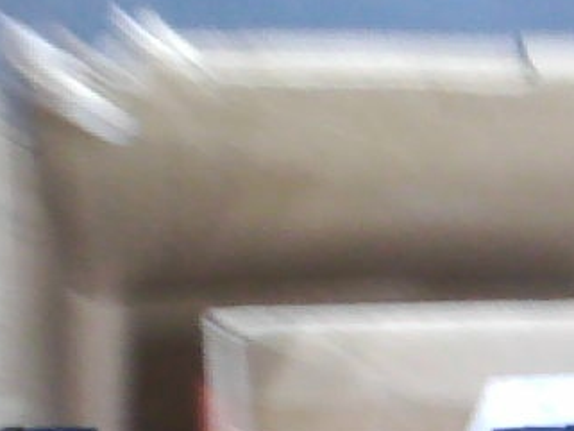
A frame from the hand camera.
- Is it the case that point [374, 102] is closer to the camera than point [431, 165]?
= Yep.
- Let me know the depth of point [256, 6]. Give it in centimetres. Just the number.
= 49.3
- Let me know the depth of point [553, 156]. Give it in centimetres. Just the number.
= 30.8
